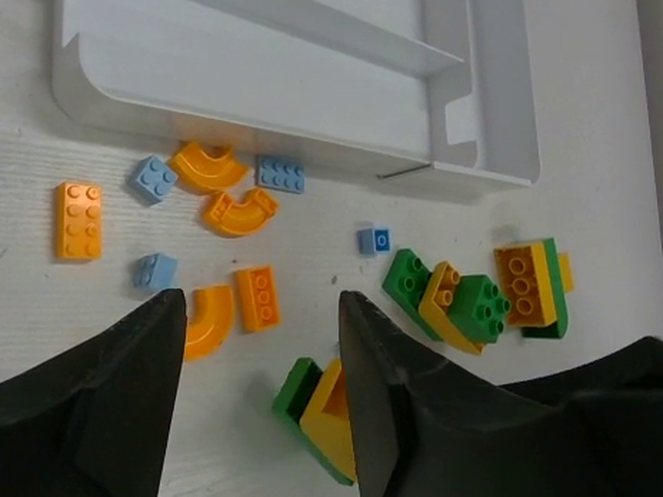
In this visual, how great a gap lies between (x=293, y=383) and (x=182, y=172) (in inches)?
4.61

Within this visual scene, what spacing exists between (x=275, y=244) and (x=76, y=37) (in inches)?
5.63

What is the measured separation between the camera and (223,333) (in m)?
0.269

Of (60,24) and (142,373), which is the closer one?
(142,373)

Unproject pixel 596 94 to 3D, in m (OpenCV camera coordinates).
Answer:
(0.292, -0.170, 0.633)

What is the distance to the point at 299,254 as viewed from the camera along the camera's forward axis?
315mm

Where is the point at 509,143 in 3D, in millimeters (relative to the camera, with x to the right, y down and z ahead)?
(137, -82, 442)

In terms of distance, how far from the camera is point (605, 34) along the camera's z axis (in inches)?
26.26

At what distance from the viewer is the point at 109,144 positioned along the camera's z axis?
0.244m

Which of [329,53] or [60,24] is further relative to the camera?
[329,53]

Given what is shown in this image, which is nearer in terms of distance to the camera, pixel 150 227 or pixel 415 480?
pixel 415 480

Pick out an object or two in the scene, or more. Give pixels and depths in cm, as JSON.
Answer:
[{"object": "tray", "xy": [190, 77], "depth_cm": 27.4}]

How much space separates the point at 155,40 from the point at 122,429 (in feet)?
0.728

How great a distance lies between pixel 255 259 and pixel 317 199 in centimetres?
5.9

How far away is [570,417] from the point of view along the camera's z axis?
3.9 centimetres

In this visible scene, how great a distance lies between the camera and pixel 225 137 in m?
0.268

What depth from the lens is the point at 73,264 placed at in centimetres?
22.8

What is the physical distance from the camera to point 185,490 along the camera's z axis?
25.4 cm
